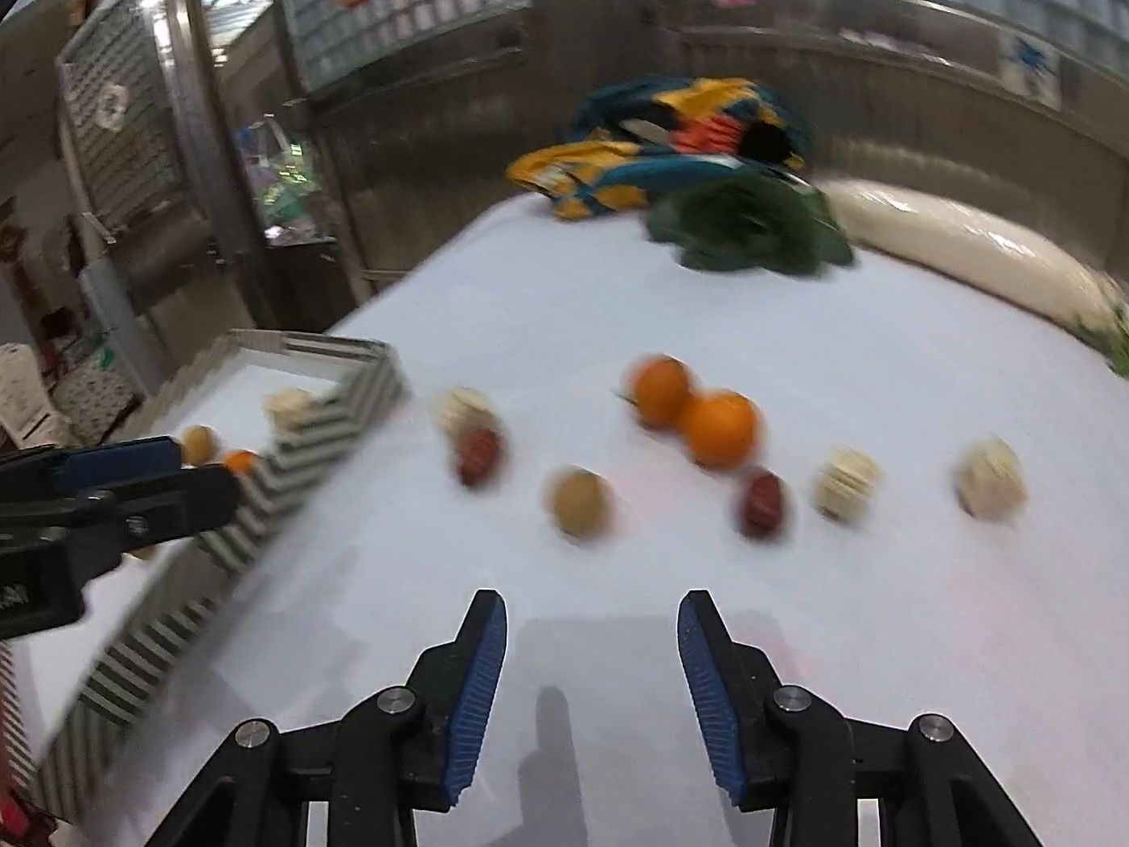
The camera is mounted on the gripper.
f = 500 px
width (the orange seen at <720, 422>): 3.3 cm.
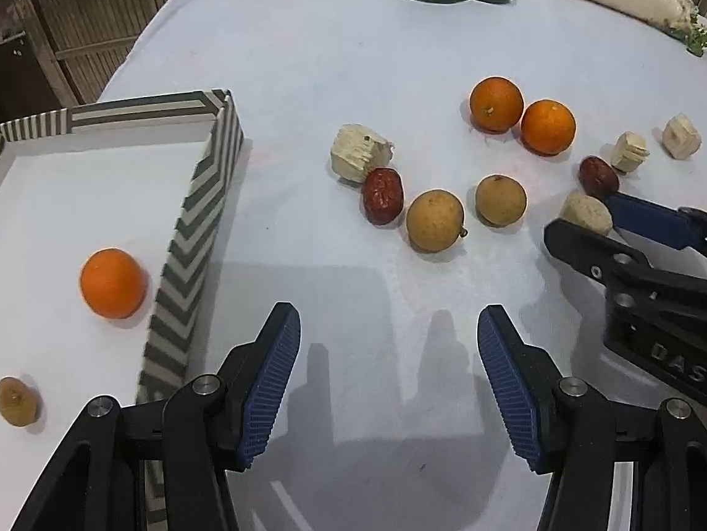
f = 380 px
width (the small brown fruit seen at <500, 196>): 2.5 cm.
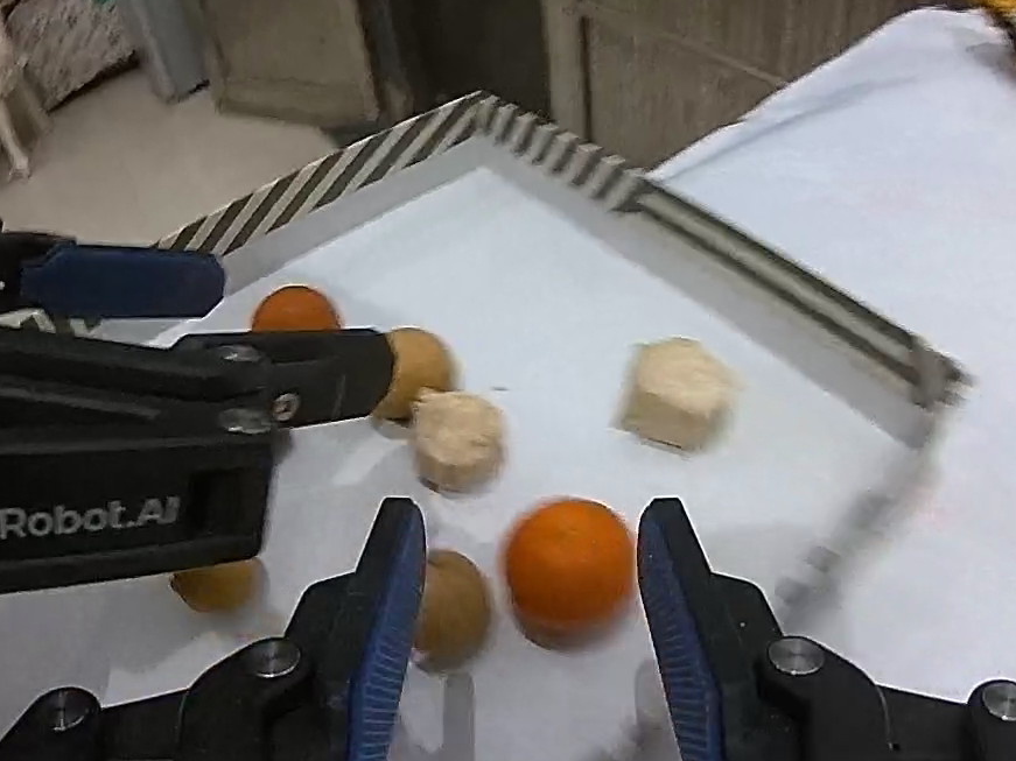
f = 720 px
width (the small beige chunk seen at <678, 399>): 2.9 cm.
